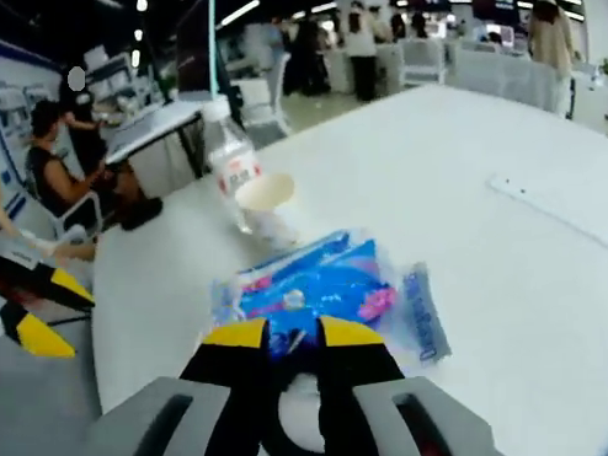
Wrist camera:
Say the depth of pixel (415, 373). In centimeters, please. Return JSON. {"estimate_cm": 17}
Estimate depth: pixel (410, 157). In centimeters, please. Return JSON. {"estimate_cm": 42}
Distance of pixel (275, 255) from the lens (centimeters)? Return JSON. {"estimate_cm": 30}
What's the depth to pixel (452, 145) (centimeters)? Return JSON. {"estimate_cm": 43}
